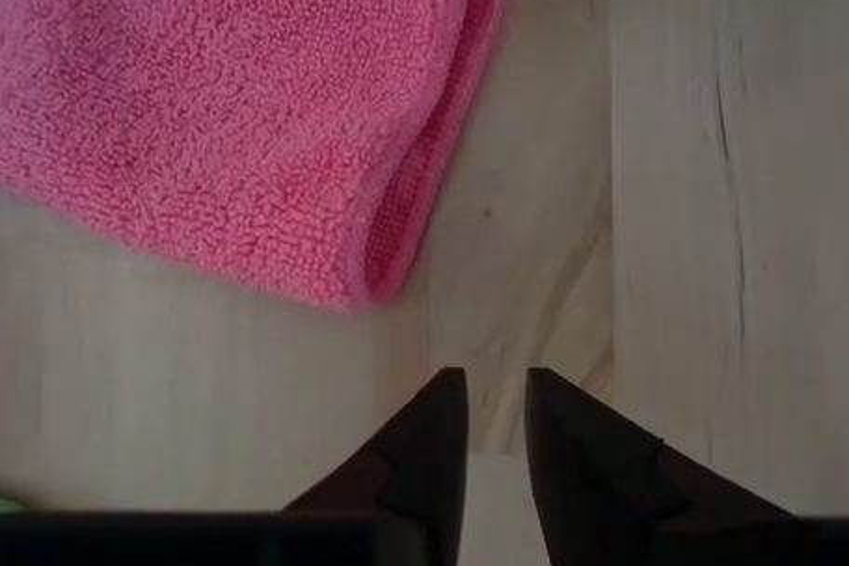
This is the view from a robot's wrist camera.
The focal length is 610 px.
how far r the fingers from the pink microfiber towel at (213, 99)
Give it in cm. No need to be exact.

roughly 11 cm

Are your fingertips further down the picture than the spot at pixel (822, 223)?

yes

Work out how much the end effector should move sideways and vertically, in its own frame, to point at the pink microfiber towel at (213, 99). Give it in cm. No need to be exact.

7 cm to the left, 5 cm up

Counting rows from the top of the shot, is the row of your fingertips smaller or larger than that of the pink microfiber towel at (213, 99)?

larger

